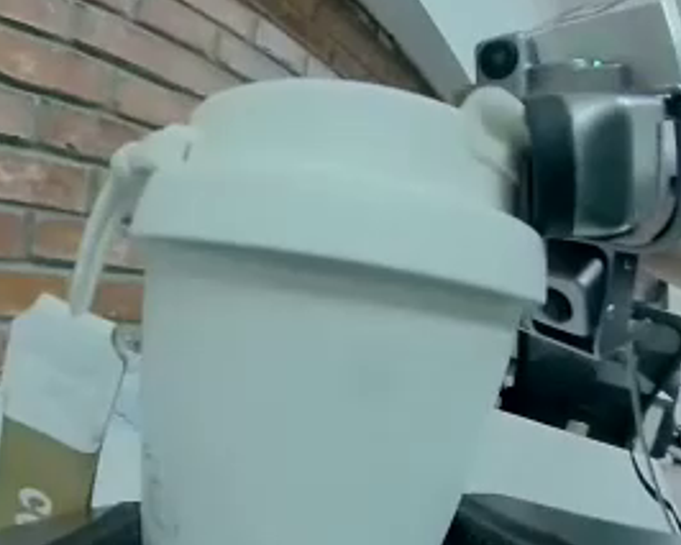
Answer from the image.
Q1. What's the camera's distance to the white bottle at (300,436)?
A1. Approx. 5.0cm.

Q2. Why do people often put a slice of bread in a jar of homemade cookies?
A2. The cookies take up moisture from the bread and stay soft for longer.

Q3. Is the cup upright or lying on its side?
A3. Upright

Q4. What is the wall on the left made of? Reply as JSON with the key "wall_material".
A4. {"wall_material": "brick"}

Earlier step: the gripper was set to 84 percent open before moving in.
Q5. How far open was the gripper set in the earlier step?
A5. 84 percent open

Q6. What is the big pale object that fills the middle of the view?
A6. It is a pale cup with a lid.

